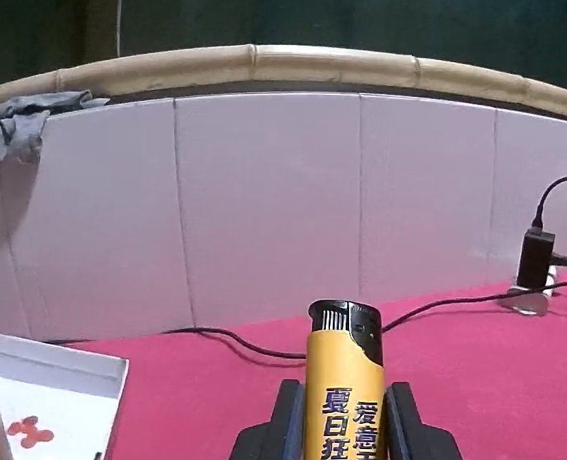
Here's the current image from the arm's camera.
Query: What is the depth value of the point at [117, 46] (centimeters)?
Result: About 47.7 cm
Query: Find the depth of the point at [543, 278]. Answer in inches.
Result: About 16.9 in
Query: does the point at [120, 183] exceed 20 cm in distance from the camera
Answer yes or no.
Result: Yes
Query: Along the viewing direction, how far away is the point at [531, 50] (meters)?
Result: About 0.731 m
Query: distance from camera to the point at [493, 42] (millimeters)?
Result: About 716 mm
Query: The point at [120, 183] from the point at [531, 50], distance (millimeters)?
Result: About 825 mm
